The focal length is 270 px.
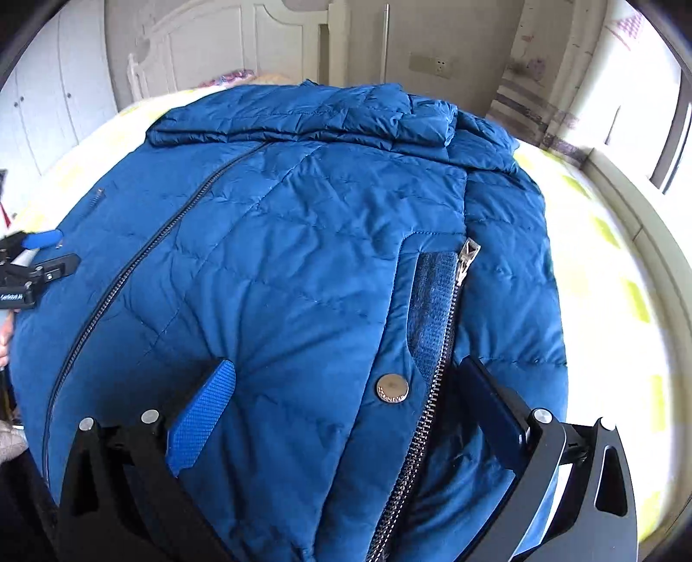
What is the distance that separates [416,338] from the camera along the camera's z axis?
0.107 m

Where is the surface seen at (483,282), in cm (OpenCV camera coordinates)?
(6.8, -0.2, 12.2)

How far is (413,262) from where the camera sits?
13.0 centimetres

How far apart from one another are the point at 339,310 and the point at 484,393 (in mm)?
65

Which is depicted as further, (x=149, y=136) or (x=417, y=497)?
(x=149, y=136)

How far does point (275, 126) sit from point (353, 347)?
0.753ft

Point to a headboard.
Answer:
(208, 48)

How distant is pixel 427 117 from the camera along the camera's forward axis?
7.75 inches

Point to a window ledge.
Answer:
(640, 208)

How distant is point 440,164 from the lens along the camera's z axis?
0.191 meters

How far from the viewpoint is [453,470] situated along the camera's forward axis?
7.5 centimetres

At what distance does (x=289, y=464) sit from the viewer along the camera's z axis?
0.077 m

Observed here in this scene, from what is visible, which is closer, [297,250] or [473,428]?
[473,428]

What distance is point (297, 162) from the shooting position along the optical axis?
0.618ft

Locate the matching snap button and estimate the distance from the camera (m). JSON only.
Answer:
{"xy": [392, 388], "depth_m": 0.095}

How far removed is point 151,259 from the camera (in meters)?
0.124

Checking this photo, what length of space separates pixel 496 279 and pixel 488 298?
14 mm

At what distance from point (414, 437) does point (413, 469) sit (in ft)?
0.042

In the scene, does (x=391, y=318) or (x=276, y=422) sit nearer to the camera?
(x=276, y=422)

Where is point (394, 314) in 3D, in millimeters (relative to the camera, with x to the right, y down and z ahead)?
(20, 12, 113)
